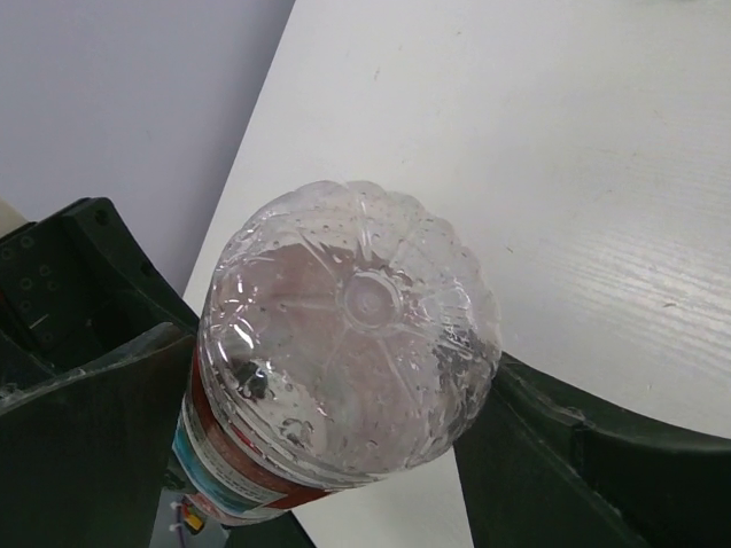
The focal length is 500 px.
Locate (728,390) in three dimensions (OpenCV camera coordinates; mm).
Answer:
(180, 58, 263)

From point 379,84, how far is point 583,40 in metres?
0.215

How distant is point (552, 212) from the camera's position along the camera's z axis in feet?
1.157

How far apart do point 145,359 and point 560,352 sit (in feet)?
0.925

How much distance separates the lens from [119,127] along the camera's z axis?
25.30 inches

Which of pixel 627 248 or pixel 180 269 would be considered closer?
pixel 627 248

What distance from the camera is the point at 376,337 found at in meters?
0.098

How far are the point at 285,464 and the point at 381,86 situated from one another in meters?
0.486

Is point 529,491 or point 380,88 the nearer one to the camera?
point 529,491

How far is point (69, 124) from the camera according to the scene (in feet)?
1.979

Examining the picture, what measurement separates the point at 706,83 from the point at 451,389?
0.997 ft

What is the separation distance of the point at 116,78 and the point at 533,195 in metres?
0.549

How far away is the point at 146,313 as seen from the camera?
0.734ft

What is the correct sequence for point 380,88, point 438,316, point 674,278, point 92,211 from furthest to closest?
point 380,88 → point 674,278 → point 92,211 → point 438,316

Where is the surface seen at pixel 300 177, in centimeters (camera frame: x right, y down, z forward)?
(-8.0, -11.7, 59.4)

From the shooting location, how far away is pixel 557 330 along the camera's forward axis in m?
0.331

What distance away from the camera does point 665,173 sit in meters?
0.308

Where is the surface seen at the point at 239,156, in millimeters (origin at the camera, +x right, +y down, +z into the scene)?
(-191, -177, 731)

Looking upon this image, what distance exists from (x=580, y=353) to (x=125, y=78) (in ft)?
2.048

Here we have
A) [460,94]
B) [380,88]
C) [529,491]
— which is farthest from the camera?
[380,88]

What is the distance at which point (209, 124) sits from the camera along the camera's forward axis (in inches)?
28.15

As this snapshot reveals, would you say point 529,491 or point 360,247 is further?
point 360,247

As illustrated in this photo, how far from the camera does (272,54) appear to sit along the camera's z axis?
731mm
